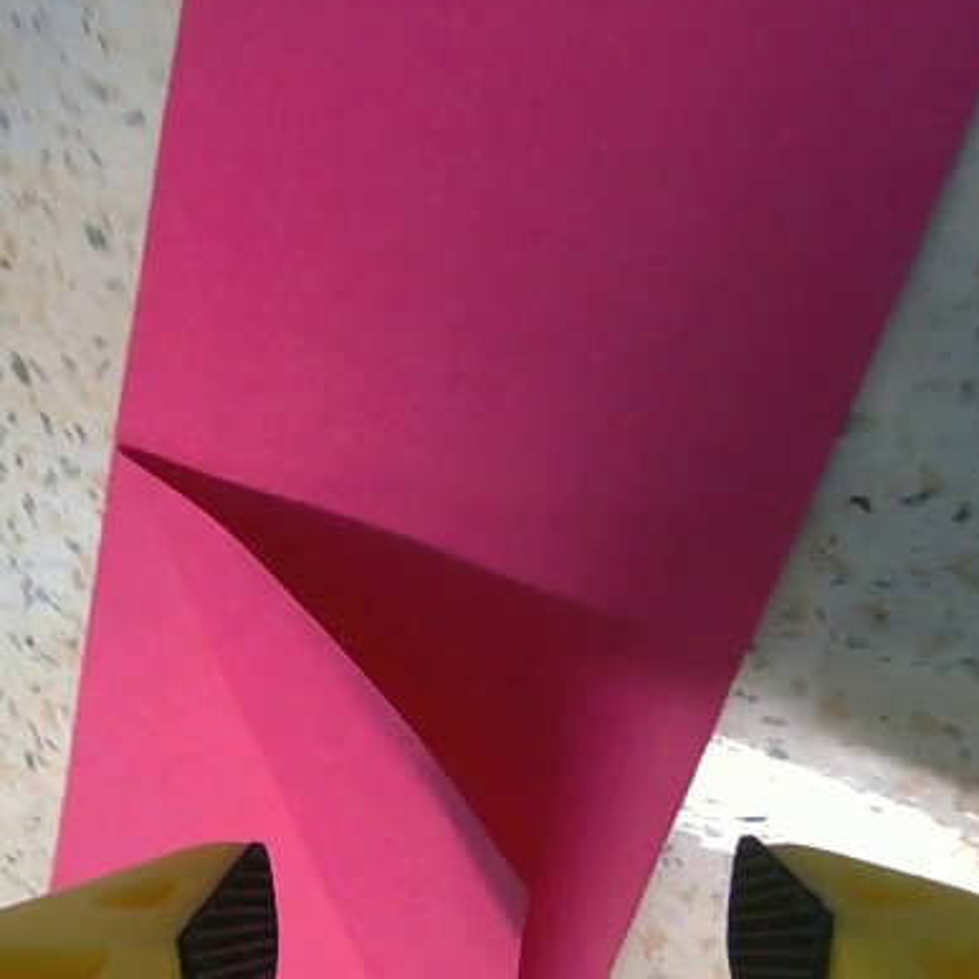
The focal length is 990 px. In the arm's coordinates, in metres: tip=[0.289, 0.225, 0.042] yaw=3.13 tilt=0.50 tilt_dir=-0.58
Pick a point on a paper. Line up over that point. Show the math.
Paper: pixel (545, 198)
Going straight down, the gripper lands at: (613, 756)
Gap right in the image: about -0.008 m
Gap up in the image: about 0.066 m
Image right, in the arm's axes = (cos(yaw), sin(yaw)) = (cos(3.13), sin(3.13)) = (-1.000, 0.012)
Image up, in the arm's axes = (-sin(yaw), cos(yaw)) = (-0.012, -1.000)
Move = gap right * image right + gap up * image up = -0.008 * (-1.000, 0.012) + 0.066 * (-0.012, -1.000) = (0.007, -0.066) m
New position = tip + move = (0.289, 0.225) + (0.007, -0.066) = (0.296, 0.159) m
Length of the move = sqrt(0.007^2 + (-0.066)^2) = 0.066 m
Lined up to begin with (within 0.02 m)? 0.066 >= 0.02, so no
